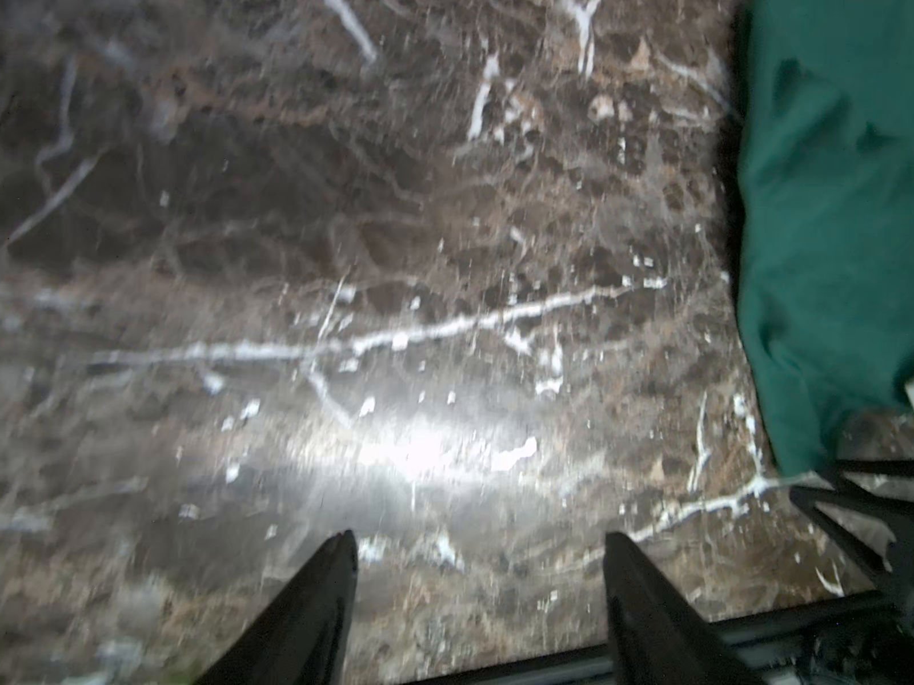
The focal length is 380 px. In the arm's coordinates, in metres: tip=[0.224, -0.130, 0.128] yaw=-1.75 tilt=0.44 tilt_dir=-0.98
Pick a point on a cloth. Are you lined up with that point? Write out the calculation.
Cloth: at (885, 108)
Spot straight below the gripper: (399, 398)
Gap right in the image ≈ 0.315 m
Gap up in the image ≈ 0.157 m
Image right, in the arm's axes = (cos(yaw), sin(yaw)) = (cos(-1.75), sin(-1.75)) = (-0.178, -0.984)
Image up, in the arm's axes = (-sin(yaw), cos(yaw)) = (0.984, -0.178)
Move = gap right × image right + gap up × image up = 0.315 × (-0.178, -0.984) + 0.157 × (0.984, -0.178) = (0.098, -0.338) m
New position = tip + move = (0.224, -0.130) + (0.098, -0.338) = (0.322, -0.468) m
Distance to move = √(0.098² + (-0.338)²) = 0.352 m
Lined up (within 0.02 m)? 0.352 ≥ 0.02, so no
